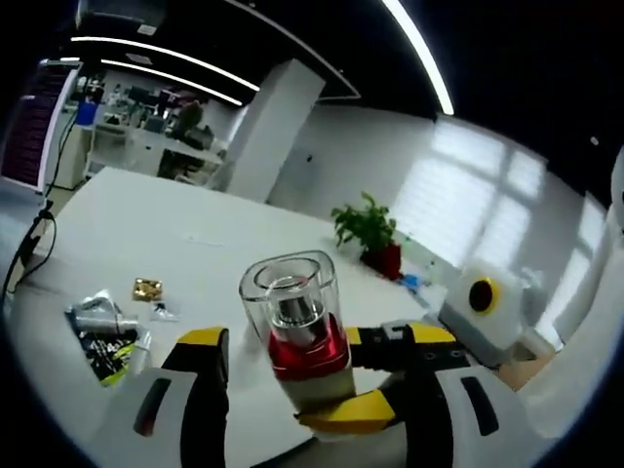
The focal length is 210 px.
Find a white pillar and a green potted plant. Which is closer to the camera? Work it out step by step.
White pillar: pixel (287, 97), depth ≈ 254.3 cm
Green potted plant: pixel (367, 224), depth ≈ 105.3 cm
Comparison: 105.3 < 254.3
Answer: green potted plant
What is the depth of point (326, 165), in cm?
338.3
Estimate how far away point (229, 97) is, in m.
4.60
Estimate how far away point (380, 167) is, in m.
2.74
